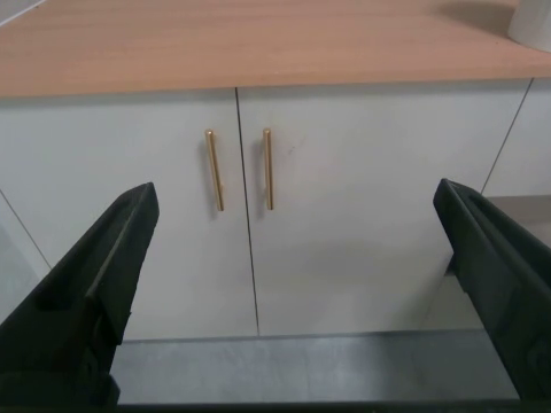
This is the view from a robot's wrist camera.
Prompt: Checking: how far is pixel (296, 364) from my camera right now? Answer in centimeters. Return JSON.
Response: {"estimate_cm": 102.3}

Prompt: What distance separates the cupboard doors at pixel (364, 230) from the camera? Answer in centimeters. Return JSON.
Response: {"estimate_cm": 70.4}

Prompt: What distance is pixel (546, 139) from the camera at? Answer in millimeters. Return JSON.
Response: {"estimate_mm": 590}

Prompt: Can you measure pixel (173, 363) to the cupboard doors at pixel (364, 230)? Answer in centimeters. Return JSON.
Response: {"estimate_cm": 67.6}

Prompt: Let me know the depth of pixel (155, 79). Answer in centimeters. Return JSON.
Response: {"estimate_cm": 47.6}

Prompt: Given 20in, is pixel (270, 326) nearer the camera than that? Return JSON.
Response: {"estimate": false}

